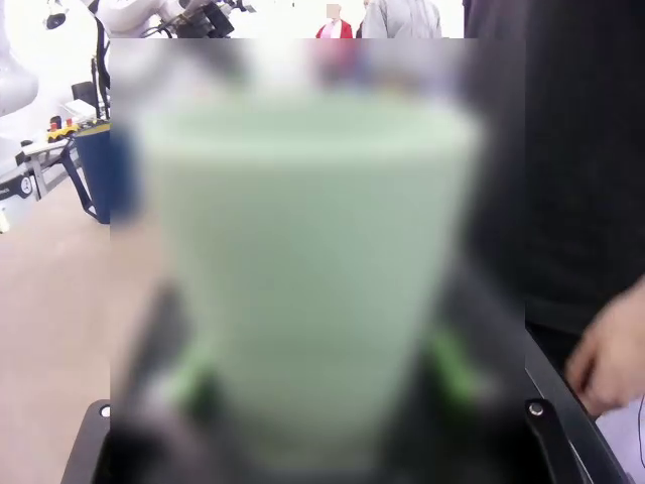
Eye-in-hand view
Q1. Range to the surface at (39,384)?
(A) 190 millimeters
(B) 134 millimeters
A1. A

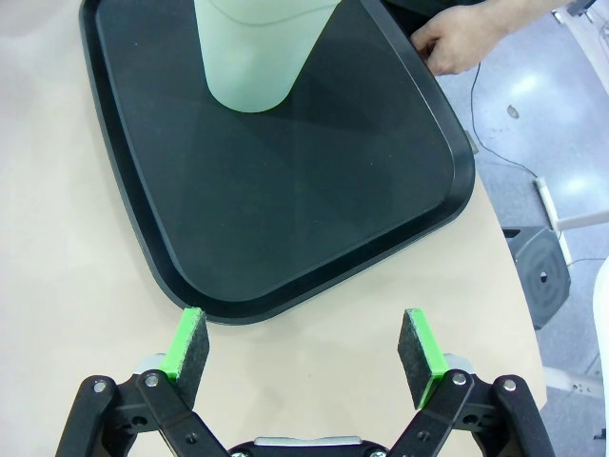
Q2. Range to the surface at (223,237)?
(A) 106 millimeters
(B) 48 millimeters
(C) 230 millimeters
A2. C

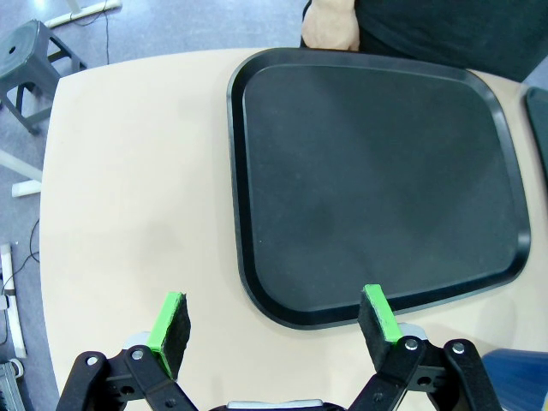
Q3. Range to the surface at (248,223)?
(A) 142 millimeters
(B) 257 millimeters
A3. B

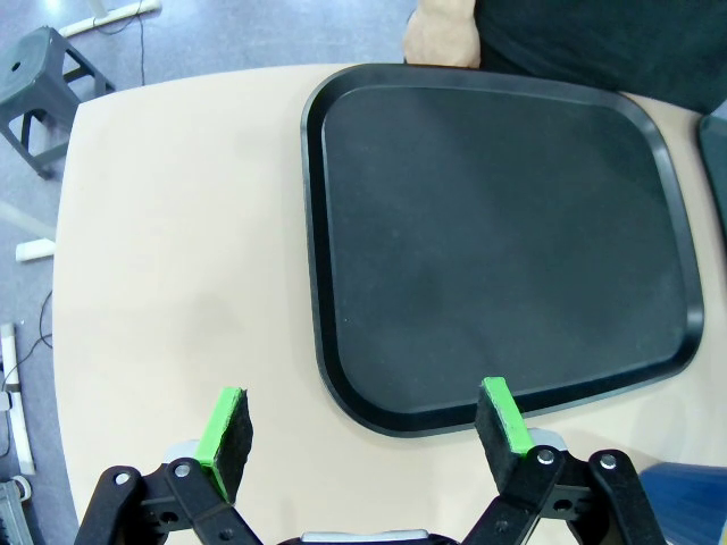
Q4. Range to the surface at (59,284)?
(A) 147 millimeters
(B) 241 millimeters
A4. B

